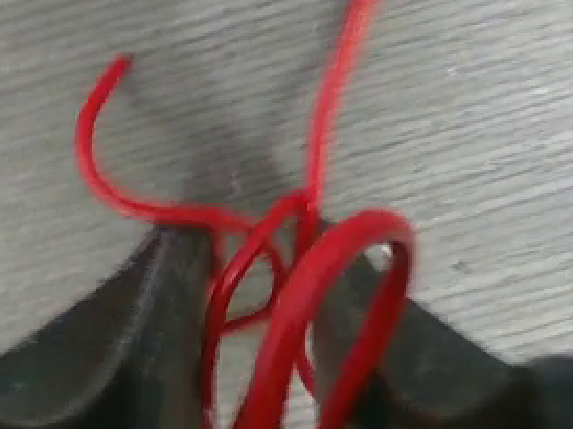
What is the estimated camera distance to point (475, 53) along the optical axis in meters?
0.142

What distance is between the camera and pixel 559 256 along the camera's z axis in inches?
6.27

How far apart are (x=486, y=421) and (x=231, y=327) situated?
0.120m

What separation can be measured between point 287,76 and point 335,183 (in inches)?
0.87

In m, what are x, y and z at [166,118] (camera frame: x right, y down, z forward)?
(-0.021, -0.017, 0.144)

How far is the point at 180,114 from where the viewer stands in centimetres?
14.4

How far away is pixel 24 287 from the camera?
15.6cm

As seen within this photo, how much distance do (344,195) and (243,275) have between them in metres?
0.024

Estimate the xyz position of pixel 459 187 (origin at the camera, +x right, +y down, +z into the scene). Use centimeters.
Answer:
(3.2, -0.5, 15.2)

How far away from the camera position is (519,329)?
0.166 m

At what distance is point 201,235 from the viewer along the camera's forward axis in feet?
0.477

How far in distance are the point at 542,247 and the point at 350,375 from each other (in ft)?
0.274

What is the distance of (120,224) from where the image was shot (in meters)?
0.152

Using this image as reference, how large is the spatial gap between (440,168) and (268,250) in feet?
0.114

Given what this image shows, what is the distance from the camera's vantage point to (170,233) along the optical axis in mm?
136

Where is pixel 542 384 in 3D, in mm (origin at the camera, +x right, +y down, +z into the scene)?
(12, 8, 39)

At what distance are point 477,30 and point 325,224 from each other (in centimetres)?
4.4

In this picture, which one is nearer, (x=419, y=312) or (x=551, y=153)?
(x=419, y=312)

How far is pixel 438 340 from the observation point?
0.298 feet
